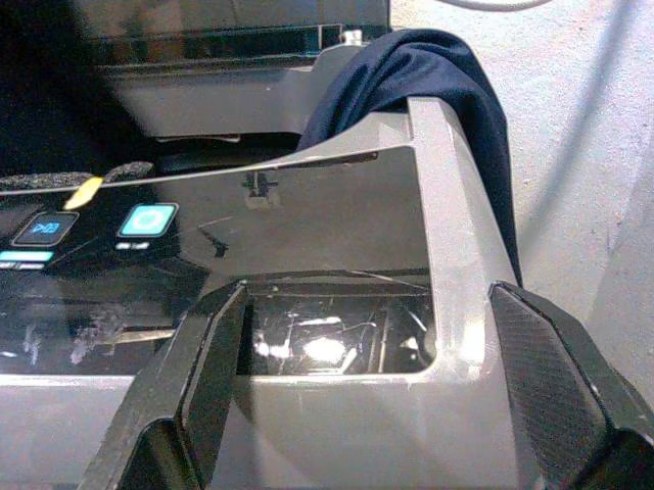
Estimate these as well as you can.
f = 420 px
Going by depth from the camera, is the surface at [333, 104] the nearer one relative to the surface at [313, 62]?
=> Yes.
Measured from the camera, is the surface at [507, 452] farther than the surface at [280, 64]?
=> No.
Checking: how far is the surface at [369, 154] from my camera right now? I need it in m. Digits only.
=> 0.169
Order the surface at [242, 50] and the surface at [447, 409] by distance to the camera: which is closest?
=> surface at [447, 409]
